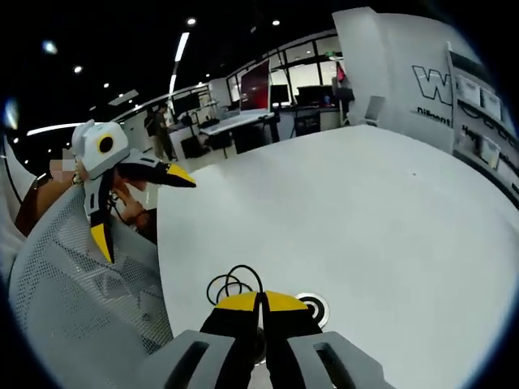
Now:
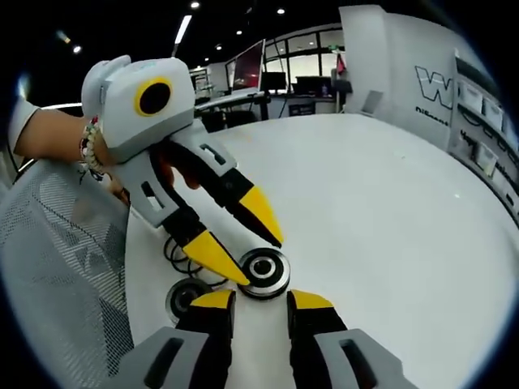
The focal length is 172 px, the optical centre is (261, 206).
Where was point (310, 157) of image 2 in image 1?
[327, 186]
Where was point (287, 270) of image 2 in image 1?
[322, 307]
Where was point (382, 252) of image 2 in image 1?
[397, 279]
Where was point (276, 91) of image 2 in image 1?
[279, 105]
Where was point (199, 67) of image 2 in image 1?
[200, 84]
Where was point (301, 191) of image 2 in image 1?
[324, 226]
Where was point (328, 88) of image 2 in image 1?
[331, 97]
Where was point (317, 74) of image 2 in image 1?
[318, 83]
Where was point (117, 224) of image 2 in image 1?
[145, 263]
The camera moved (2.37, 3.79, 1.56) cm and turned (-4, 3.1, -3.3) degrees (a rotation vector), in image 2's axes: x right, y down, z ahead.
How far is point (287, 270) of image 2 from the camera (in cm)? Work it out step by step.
Match in image 1: (322, 307)
Lens distortion: too large to triangulate
Estimated depth: about 12.4 cm
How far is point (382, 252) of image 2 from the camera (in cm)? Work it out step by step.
Match in image 1: (397, 279)
Lens distortion: too large to triangulate
Estimated depth: about 14.1 cm
